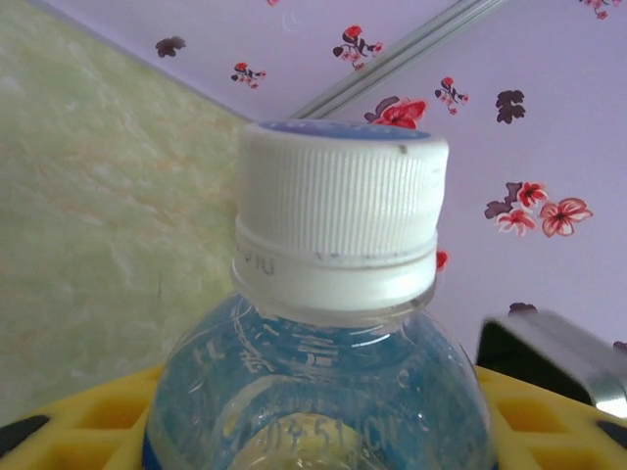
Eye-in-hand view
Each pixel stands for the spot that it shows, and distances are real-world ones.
line length the spot at pixel column 45, row 73 to the spot at pixel column 412, row 431 = 43.6 centimeters.
distant one of the spot at pixel column 55, row 86, the spot at pixel column 498, row 33 = The spot at pixel column 498, row 33.
the spot at pixel column 412, row 431 distance from lens = 6.3 centimeters.
farther object (the spot at pixel column 587, row 274 | the spot at pixel column 45, row 73) = The spot at pixel column 587, row 274.
Distance (the spot at pixel column 74, row 430, the spot at pixel column 587, row 274) = 66.9 centimeters.
